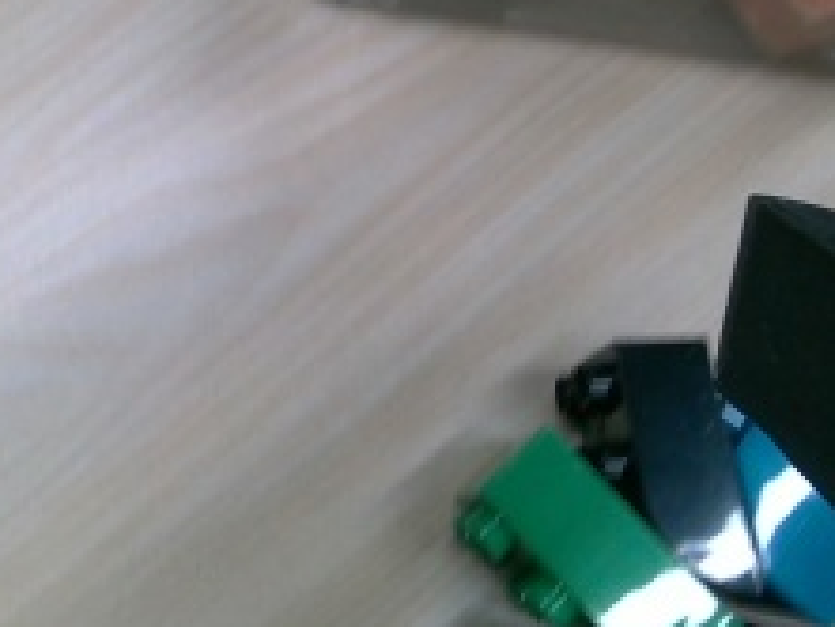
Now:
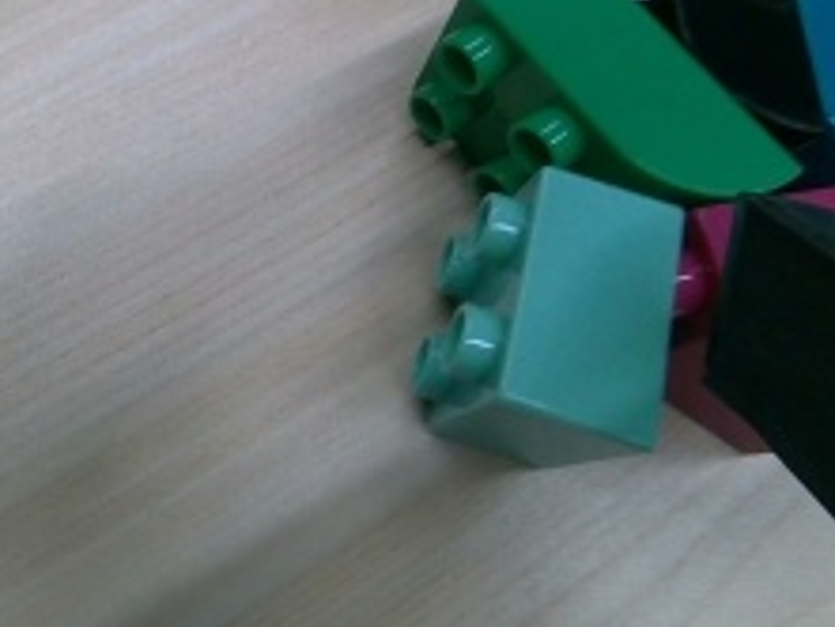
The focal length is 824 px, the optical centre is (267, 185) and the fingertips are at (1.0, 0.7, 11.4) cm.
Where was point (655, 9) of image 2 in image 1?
[622, 488]
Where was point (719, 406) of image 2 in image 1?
out of view
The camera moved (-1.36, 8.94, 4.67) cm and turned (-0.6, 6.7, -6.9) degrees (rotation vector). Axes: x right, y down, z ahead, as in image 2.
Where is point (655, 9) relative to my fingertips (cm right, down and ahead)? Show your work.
Match in image 1: (622, 488)
Lens distortion: small
Without the rotation = (622, 488) rotated by (0.6, -6.7, 6.9) degrees = (476, 500)
Disparity in y = 500 - 9 = 491 px
Pixels from centre = 500 - 185 = 315 px
Depth = (focal length * move down - pixels from centre * move ahead) / disparity = (824 * 8.94 - 315 * 4.67) / 491 = (7366.56 - 1471.05) / 491 = 5895.51 / 491 = 12.0 cm
Right of the camera = (x - centre x) * depth / focal length = (655 - 267) * 12.0 / 824 = 5.7 cm
Down from the camera = (y - centre y) * depth / focal length = (9 - 185) * 12.0 / 824 = -2.6 cm
Offset = (right, down, depth) - fingertips = (5.7, -2.6, 12.0) - (1.0, 0.7, 11.4) = (4.7, -3.3, 0.6) cm
Would the fingertips close on that exact spot? no
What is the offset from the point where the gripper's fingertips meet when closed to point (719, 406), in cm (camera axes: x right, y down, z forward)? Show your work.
Match in image 1: out of view, so can't triangulate
Estimated depth: about 12.0 cm
Right of the camera = (x - centre x) * depth / focal length = (719 - 267) * 12.0 / 824 = 6.6 cm
Down from the camera = (y - centre y) * depth / focal length = (406 - 185) * 12.0 / 824 = 3.2 cm
Offset = (right, down, depth) - fingertips = (6.6, 3.2, 12.0) - (1.0, 0.7, 11.4) = (5.6, 2.5, 0.6) cm
Would the fingertips close on that exact spot? no
